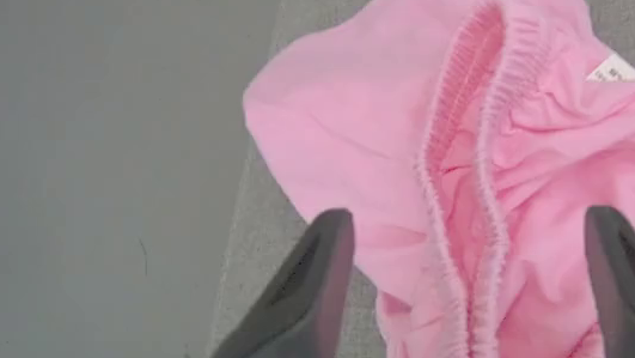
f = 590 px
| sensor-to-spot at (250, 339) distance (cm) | 8.1 |
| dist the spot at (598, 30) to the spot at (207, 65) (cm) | 70.0 |
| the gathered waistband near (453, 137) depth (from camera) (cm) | 17.3 |
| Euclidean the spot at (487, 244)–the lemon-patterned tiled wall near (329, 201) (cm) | Not found. |
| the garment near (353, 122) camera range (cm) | 20.7 |
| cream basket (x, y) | Not found. |
